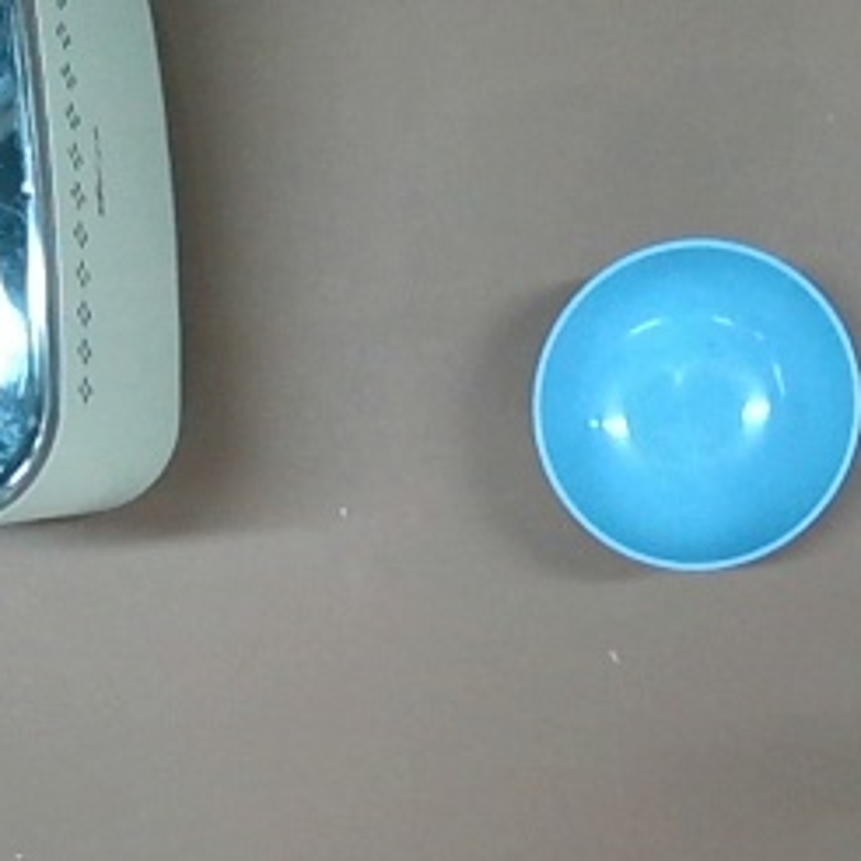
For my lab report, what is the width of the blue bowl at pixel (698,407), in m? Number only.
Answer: 0.137
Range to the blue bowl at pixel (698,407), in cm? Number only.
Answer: 58.3
